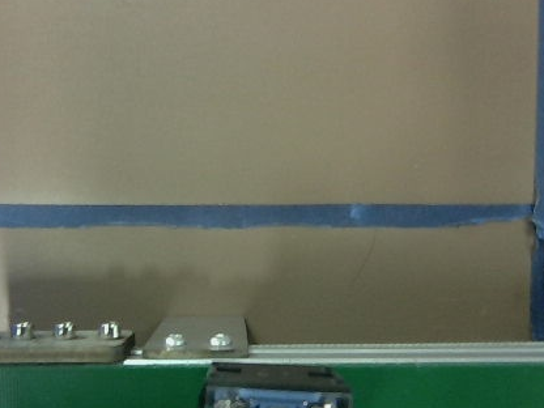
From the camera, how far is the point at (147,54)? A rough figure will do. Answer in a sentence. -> The camera is 26 cm from the point at (147,54).
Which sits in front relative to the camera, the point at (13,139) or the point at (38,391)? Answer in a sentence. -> That's the point at (38,391).
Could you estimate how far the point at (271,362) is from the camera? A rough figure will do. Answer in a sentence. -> It's 18 cm away.
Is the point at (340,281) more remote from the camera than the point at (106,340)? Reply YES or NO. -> YES
